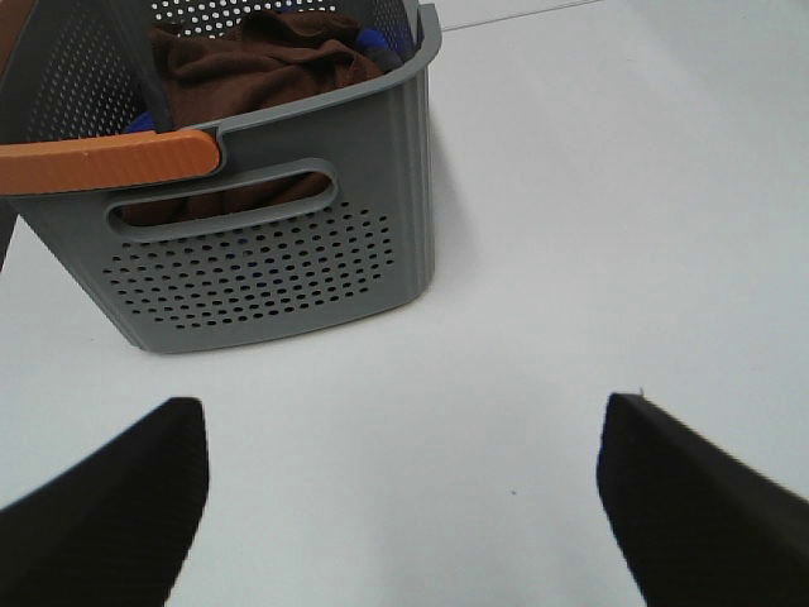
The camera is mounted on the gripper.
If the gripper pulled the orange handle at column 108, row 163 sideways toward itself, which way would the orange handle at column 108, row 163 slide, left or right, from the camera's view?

Right

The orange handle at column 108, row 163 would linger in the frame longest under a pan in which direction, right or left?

Left

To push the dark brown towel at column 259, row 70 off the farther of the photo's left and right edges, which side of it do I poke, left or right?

Left

